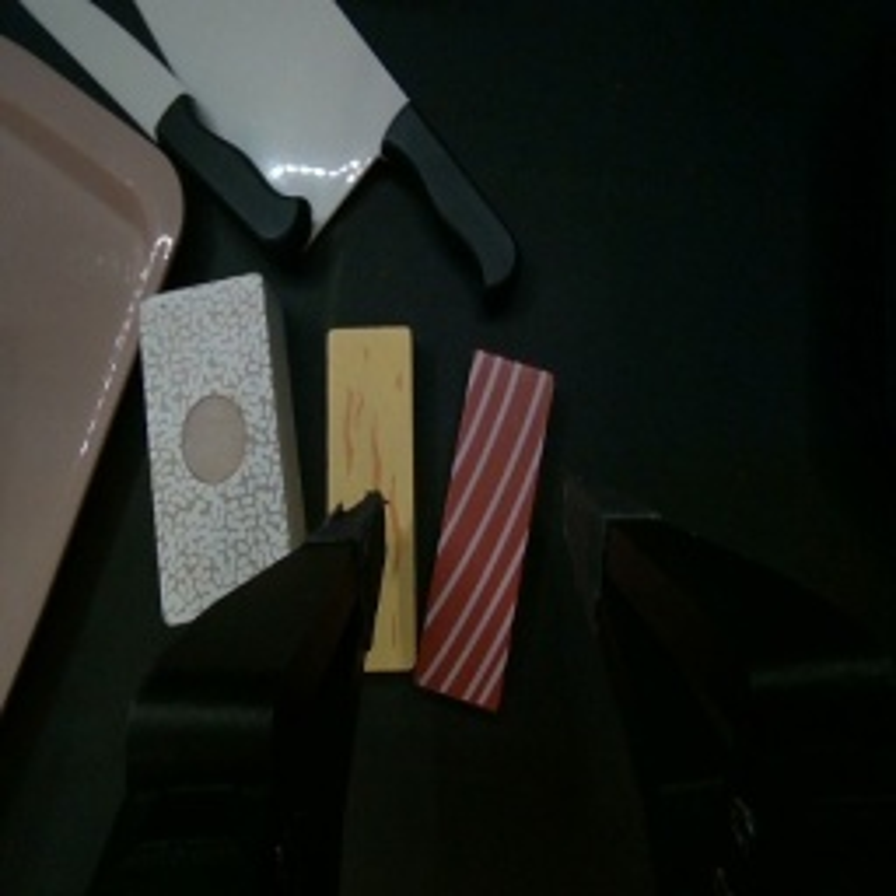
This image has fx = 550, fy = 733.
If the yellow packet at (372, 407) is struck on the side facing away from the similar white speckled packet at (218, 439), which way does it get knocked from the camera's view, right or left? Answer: left
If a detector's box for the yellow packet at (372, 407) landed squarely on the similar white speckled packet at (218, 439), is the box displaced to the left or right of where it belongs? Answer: left
